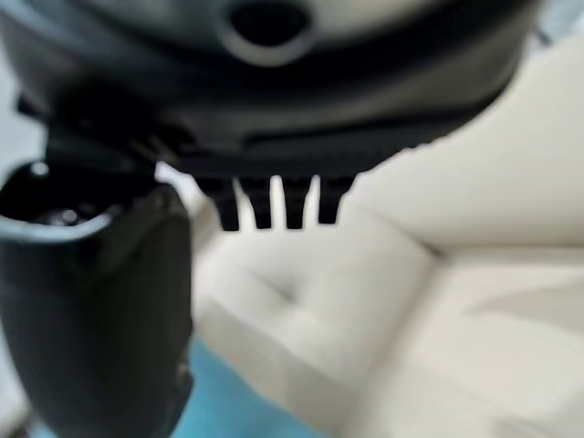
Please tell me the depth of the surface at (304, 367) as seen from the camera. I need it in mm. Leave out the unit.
437
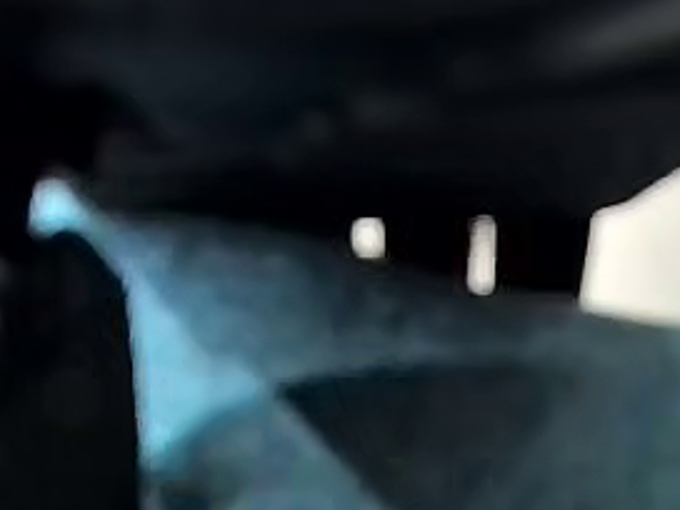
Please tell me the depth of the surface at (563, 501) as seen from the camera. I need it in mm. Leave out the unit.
101
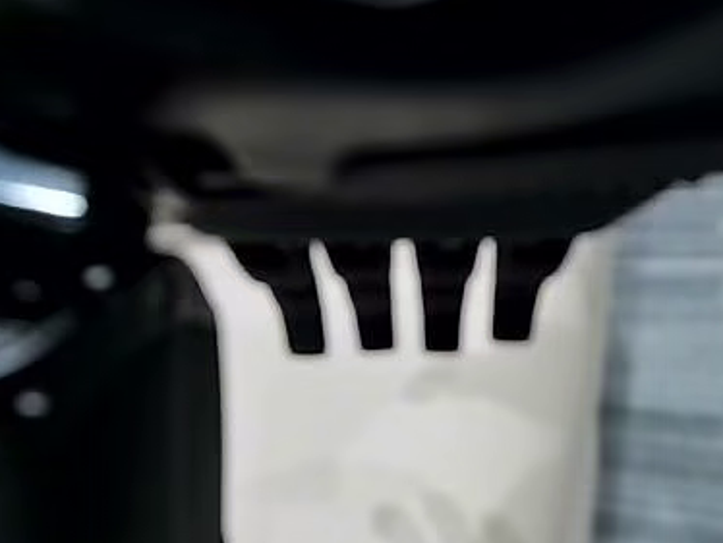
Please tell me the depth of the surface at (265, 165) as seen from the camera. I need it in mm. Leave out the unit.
66
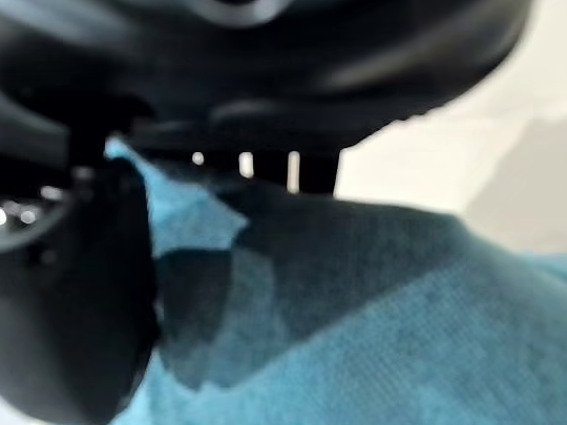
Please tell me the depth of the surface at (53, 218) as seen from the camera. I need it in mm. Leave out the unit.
66
